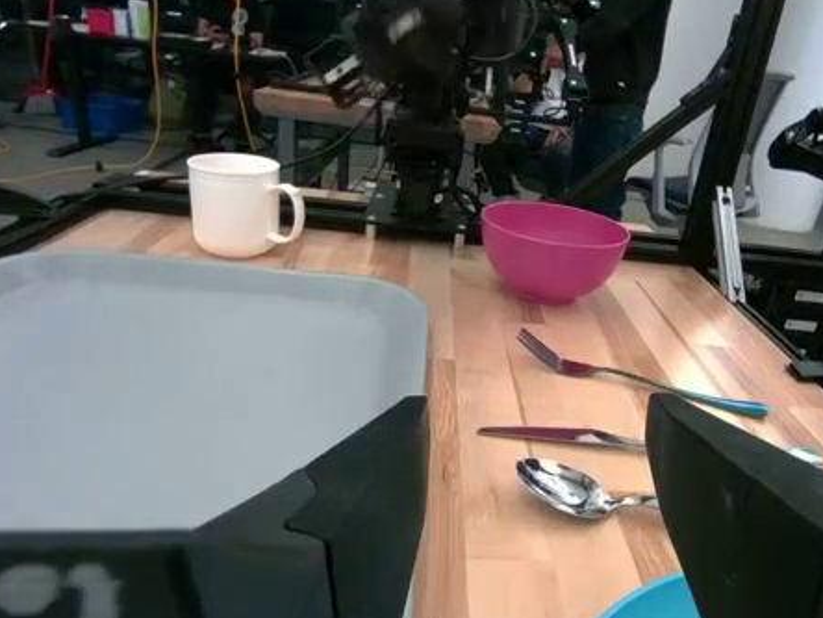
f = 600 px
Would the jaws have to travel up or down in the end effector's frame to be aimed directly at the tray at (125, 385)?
down
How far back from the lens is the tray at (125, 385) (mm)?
about 381 mm
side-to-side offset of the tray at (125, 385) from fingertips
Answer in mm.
244 mm to the left
